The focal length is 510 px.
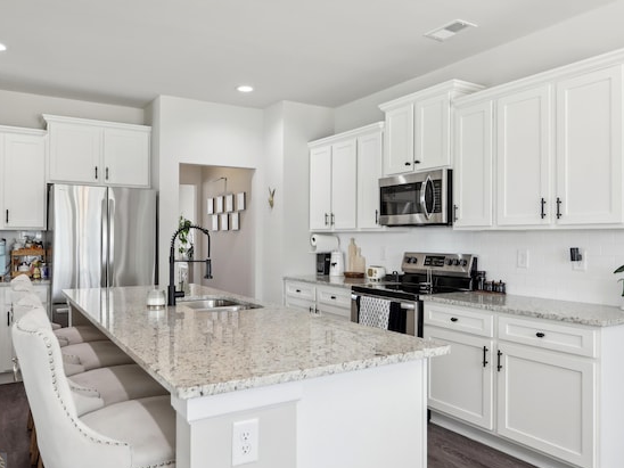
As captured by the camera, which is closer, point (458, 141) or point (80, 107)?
point (458, 141)

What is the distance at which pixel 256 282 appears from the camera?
5.60 metres

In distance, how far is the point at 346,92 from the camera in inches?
196

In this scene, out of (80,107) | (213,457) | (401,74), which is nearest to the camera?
(213,457)

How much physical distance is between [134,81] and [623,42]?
12.4 feet

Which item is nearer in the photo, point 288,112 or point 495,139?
point 495,139

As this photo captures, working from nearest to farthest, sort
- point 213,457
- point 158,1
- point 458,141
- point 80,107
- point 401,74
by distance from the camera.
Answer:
point 213,457 < point 158,1 < point 458,141 < point 401,74 < point 80,107

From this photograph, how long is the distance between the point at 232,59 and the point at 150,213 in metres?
1.73

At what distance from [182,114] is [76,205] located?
1399 millimetres

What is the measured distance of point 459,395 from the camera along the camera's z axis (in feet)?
10.9

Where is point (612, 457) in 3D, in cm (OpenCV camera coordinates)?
(153, 114, 264)

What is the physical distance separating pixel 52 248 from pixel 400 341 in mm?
3672

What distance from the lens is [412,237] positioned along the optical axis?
451cm

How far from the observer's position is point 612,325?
8.43 ft

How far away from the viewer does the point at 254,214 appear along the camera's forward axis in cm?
565

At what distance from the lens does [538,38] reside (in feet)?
11.5

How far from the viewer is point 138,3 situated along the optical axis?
3066 millimetres

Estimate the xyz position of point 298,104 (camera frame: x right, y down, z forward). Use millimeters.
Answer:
(-139, -1370, 5361)

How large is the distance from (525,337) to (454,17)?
202 cm

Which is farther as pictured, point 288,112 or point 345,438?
point 288,112

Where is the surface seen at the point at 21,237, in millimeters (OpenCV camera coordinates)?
(-2855, 33, 4913)

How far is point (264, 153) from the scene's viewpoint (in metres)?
5.64

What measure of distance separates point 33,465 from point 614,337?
3.19 meters
